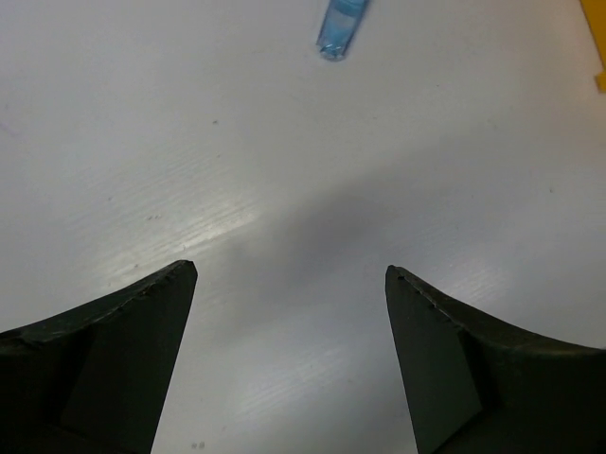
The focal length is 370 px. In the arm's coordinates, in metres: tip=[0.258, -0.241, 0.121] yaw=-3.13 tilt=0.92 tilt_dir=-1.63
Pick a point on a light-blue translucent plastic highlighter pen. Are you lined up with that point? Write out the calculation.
Light-blue translucent plastic highlighter pen: at (344, 16)
Going straight down, the gripper lands at: (279, 259)
Offset right in the picture ≈ 0.041 m
Offset up in the picture ≈ 0.164 m
Picture right, in the arm's axes = (cos(yaw), sin(yaw)) = (cos(-3.13), sin(-3.13)) = (-1.000, -0.012)
Picture up, in the arm's axes = (-sin(yaw), cos(yaw)) = (0.012, -1.000)
Move = offset right × picture right + offset up × picture up = 0.041 × (-1.000, -0.012) + 0.164 × (0.012, -1.000) = (-0.039, -0.164) m
Target = tip + move = (0.258, -0.241) + (-0.039, -0.164) = (0.219, -0.405) m
Length of the move = √((-0.039)² + (-0.164)²) = 0.169 m
Lined up (within 0.02 m)? 0.169 ≥ 0.02, so no
